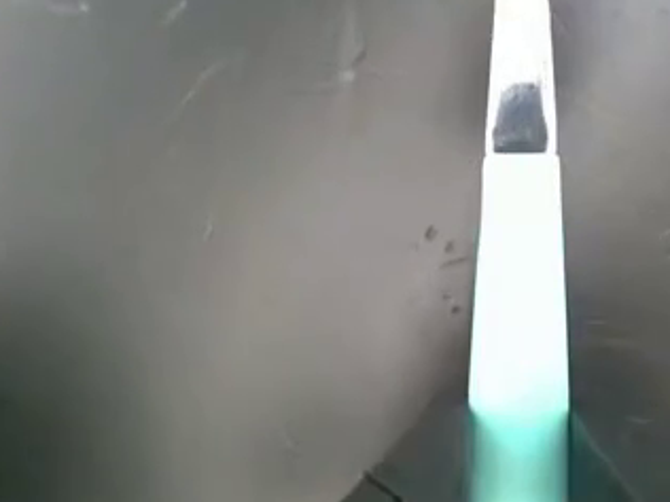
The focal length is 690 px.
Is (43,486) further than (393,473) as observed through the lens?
Yes

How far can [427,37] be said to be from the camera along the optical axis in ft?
0.50

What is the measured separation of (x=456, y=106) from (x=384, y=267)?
0.125 feet

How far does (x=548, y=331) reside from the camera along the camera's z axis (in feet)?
0.32

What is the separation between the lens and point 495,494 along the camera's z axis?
0.10 m

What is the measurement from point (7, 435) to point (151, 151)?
7.1cm

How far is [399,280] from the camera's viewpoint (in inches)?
5.81

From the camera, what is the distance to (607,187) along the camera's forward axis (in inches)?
5.46

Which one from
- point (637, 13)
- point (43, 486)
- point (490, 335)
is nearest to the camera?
point (490, 335)

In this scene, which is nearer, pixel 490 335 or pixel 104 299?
pixel 490 335

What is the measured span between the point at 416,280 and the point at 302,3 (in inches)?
2.65

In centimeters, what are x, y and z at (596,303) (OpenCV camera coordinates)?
(5.5, 1.1, 13.6)

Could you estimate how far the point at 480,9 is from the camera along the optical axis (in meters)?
0.15

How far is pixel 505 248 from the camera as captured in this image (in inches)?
3.97

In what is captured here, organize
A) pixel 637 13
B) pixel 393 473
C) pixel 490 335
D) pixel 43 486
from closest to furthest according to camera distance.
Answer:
pixel 393 473
pixel 490 335
pixel 637 13
pixel 43 486

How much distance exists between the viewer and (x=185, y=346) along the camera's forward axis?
157mm

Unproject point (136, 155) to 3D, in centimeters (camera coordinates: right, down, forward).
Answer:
(-4.3, -2.1, 16.6)

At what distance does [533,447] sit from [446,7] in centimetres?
9.9

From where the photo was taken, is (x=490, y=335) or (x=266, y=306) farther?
(x=266, y=306)

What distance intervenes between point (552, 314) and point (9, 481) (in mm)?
130

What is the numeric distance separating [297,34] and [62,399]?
3.80 inches

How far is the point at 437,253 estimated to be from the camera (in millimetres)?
146

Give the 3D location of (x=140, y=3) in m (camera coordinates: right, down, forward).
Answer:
(-0.043, -0.056, 0.170)
